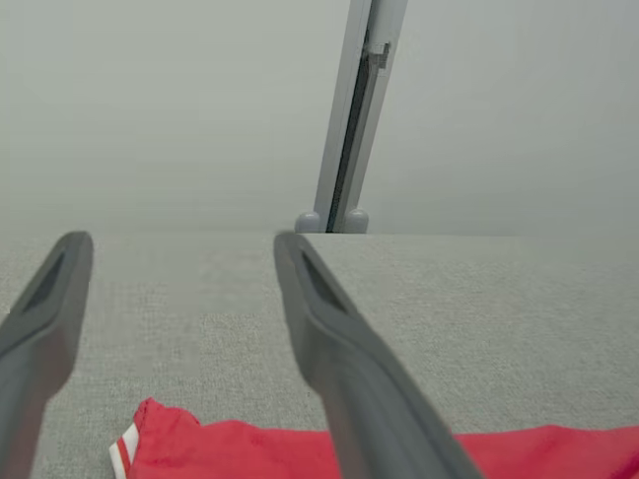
* **real distance the point at x=166, y=238 to the point at x=213, y=350:** 161 millimeters
* **the point at x=213, y=350 vs the point at x=122, y=427 closest:** the point at x=122, y=427
* **the point at x=490, y=285 depth (from camera):** 434 millimeters
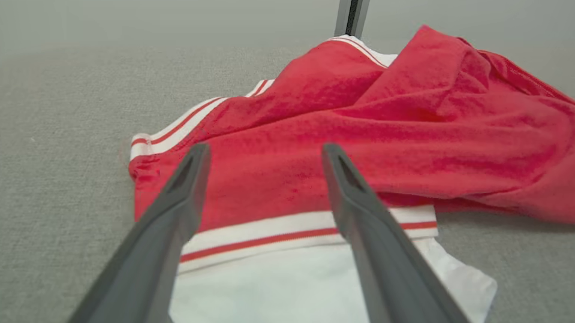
* **real distance the point at x=139, y=7 to the point at x=88, y=7:** 112 millimeters
* **the point at x=265, y=51 vs the point at x=263, y=99 closest:** the point at x=263, y=99
* **the point at x=139, y=7 depth (from camera):** 610 millimeters
